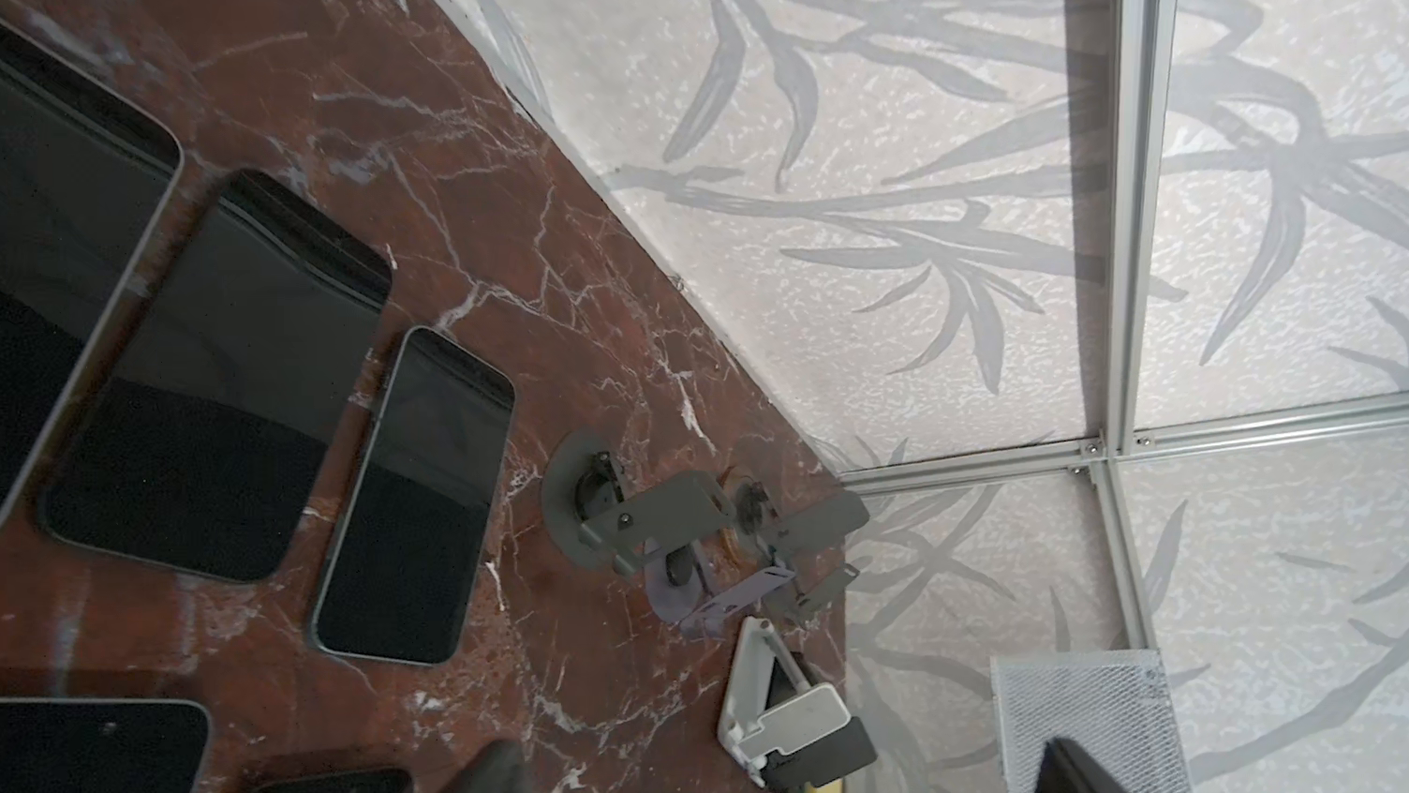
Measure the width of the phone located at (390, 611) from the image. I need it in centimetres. Around 6.6 cm.
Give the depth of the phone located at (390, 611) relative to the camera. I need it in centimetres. Around 28.9 cm.
